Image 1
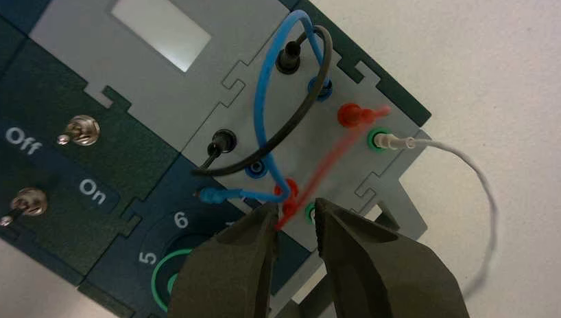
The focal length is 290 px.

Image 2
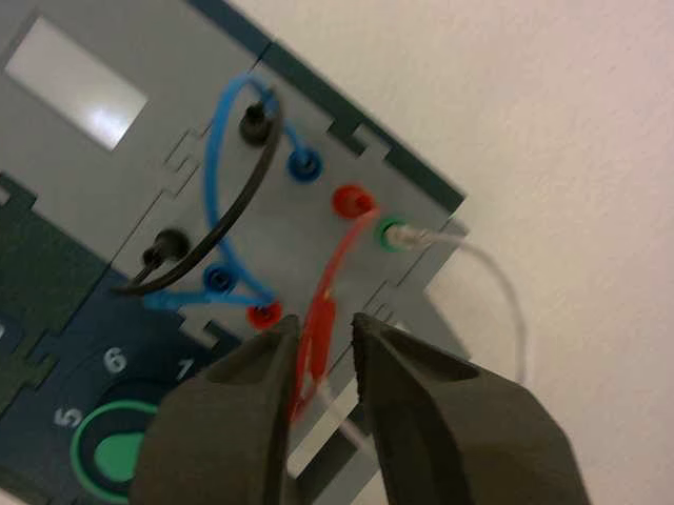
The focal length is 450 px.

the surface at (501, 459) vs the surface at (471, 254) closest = the surface at (501, 459)
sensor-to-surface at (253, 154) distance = 173 millimeters
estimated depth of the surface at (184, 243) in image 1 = 166 millimeters
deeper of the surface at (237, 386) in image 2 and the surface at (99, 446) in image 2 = the surface at (99, 446) in image 2
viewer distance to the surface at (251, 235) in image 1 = 95 millimeters
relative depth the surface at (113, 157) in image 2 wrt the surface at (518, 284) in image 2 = -125 millimeters
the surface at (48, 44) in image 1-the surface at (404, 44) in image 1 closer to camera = the surface at (48, 44) in image 1
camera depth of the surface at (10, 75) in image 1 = 155 millimeters
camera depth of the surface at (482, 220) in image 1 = 274 millimeters
